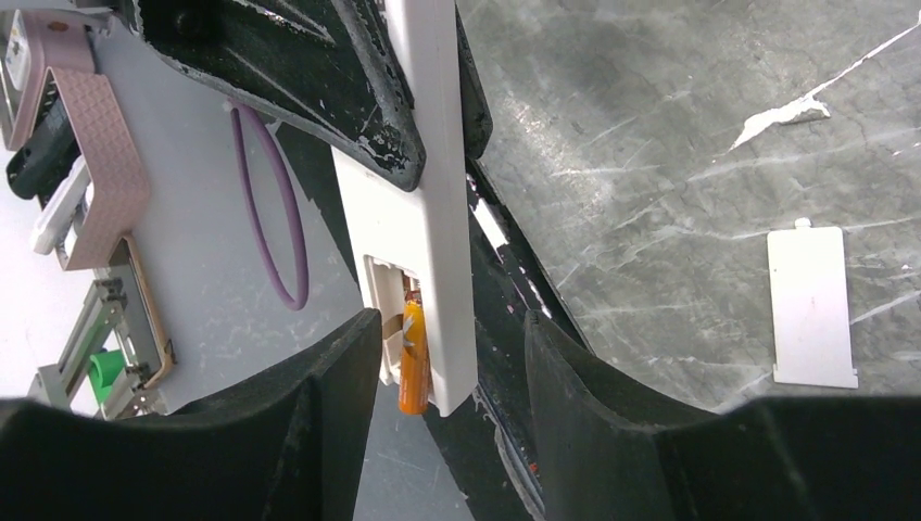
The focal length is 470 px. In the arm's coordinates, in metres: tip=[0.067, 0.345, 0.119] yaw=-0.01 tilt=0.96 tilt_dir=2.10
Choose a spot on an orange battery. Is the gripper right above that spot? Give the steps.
Orange battery: pixel (413, 358)
Where the gripper would land: (450, 317)
Gap right in the image ≈ -0.012 m
Gap up in the image ≈ -0.014 m
Image right, in the arm's axes = (cos(yaw), sin(yaw)) = (cos(-0.01), sin(-0.01)) = (1.000, -0.010)
Image up, in the arm's axes = (-sin(yaw), cos(yaw)) = (0.010, 1.000)
Move = gap right × image right + gap up × image up = -0.012 × (1.000, -0.010) + (-0.014) × (0.010, 1.000) = (-0.012, -0.014) m
Target = tip + move = (0.067, 0.345) + (-0.012, -0.014) = (0.055, 0.331) m
Length of the move = √((-0.012)² + (-0.014)²) = 0.018 m
Lined up (within 0.02 m)? 0.018 < 0.02, so yes
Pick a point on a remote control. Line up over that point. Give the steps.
Remote control: pixel (434, 217)
Where the gripper would land: (450, 317)
Gap right in the image ≈ 0.010 m, ignoring height (the point only appears left of the landing spot because of the viewpoint)
Gap up in the image ≈ 0.032 m
Image right, in the arm's axes = (cos(yaw), sin(yaw)) = (cos(-0.01), sin(-0.01)) = (1.000, -0.010)
Image up, in the arm's axes = (-sin(yaw), cos(yaw)) = (0.010, 1.000)
Move = gap right × image right + gap up × image up = 0.010 × (1.000, -0.010) + 0.032 × (0.010, 1.000) = (0.010, 0.032) m
Target = tip + move = (0.067, 0.345) + (0.010, 0.032) = (0.077, 0.377) m
Length of the move = √(0.010² + 0.032²) = 0.034 m
Lined up before moving (within 0.02 m)? 0.034 ≥ 0.02, so no
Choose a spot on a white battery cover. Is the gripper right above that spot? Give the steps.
White battery cover: pixel (812, 307)
Where the gripper would land: (450, 317)
Gap right in the image ≈ 0.092 m
Gap up in the image ≈ -0.002 m
Image right, in the arm's axes = (cos(yaw), sin(yaw)) = (cos(-0.01), sin(-0.01)) = (1.000, -0.010)
Image up, in the arm's axes = (-sin(yaw), cos(yaw)) = (0.010, 1.000)
Move = gap right × image right + gap up × image up = 0.092 × (1.000, -0.010) + (-0.002) × (0.010, 1.000) = (0.092, -0.003) m
Target = tip + move = (0.067, 0.345) + (0.092, -0.003) = (0.159, 0.342) m
Length of the move = √(0.092² + (-0.003)²) = 0.092 m
Lined up (within 0.02 m)? 0.092 ≥ 0.02, so no
